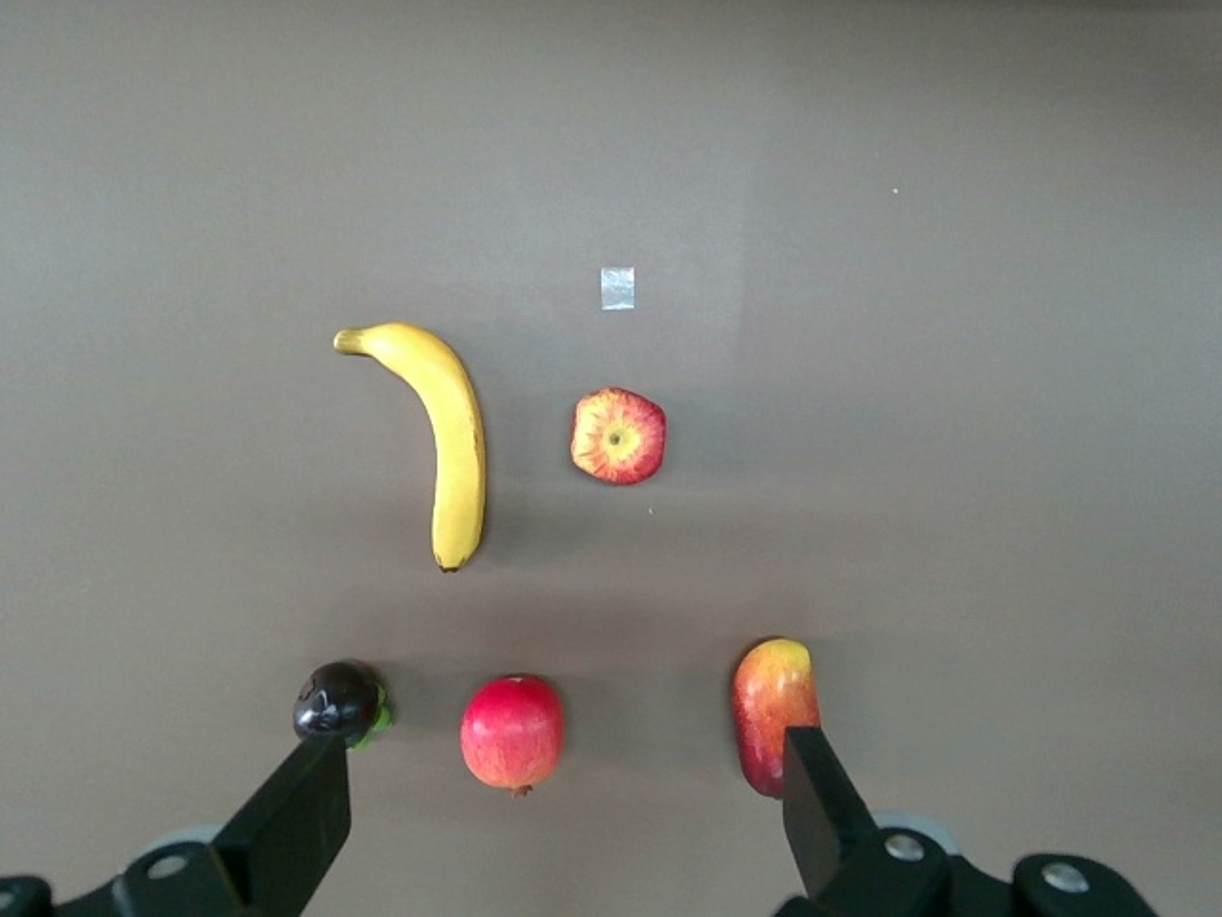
The apple at <617, 447> has a width of 6.4cm.
Going straight from the apple at <617, 447> to the banana at <409, 352> covers 16.1cm.
